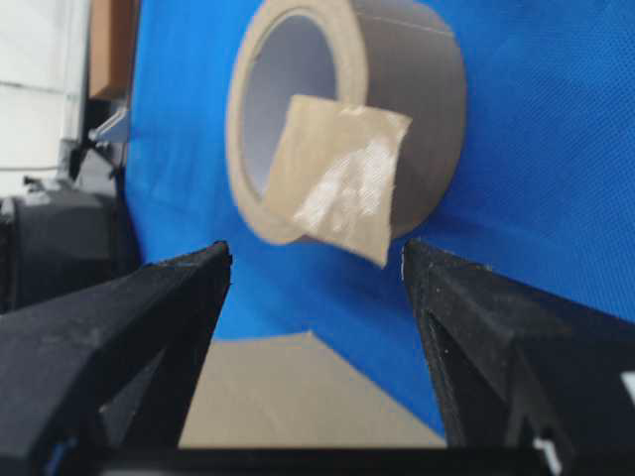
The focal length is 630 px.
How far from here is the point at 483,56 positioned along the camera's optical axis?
22.5 cm

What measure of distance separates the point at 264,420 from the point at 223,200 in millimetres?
203

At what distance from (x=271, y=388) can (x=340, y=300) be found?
6.1cm

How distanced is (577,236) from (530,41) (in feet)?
0.220

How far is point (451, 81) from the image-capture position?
8.91 inches

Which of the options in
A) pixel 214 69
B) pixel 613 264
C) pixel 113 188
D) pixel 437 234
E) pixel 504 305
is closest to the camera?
pixel 504 305

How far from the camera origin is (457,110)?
0.228 m

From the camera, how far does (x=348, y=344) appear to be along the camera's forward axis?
0.947ft

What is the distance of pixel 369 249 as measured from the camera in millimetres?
203

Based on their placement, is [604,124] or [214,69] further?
[214,69]

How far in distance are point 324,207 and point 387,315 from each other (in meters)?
0.069

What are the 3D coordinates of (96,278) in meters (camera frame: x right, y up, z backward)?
(-0.183, -0.039, -0.550)

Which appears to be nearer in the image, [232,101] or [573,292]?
[573,292]

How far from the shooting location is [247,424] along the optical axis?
22.1cm

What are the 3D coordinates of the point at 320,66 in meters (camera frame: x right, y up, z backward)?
(0.006, 0.072, -0.273)

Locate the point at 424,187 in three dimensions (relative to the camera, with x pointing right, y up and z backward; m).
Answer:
(0.043, 0.017, -0.232)

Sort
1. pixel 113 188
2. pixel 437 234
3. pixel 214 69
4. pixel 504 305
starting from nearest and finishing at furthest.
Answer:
pixel 504 305
pixel 437 234
pixel 214 69
pixel 113 188

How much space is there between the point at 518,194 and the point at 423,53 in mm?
59

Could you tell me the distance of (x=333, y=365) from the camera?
0.280 m

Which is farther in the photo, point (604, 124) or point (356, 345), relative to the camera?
point (356, 345)

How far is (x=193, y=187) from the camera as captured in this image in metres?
0.445

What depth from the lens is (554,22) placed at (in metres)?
0.200

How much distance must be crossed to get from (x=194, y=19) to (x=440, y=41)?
0.265 m
